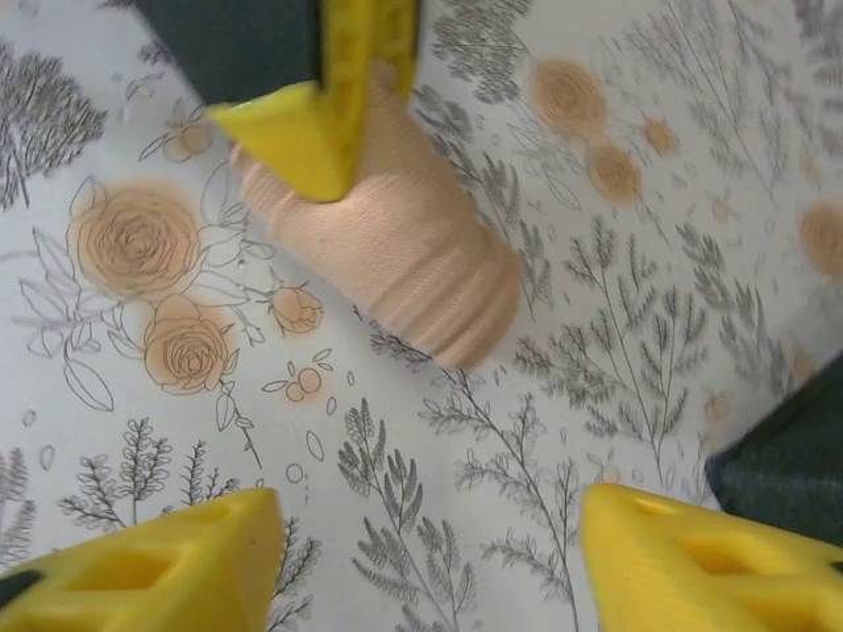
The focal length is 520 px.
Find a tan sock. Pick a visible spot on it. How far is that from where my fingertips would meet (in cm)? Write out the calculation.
Where the fingertips would meet: at (431, 511), depth ≈ 9.3 cm
Tan sock: at (402, 244), depth ≈ 14.2 cm
Ahead = object depth - fingertip depth = 14.2 - 9.3 = 4.9 cm
Right of the fingertips ≈ -0.8 cm
Down from the fingertips ≈ -5.5 cm
Distance = sqrt(ahead^2 + right^2 + down^2) = sqrt(4.9^2 + (-0.8)^2 + (-5.5)^2) = 7.4 cm
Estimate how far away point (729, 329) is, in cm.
24.8
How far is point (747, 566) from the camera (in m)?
0.070
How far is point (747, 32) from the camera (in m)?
0.291
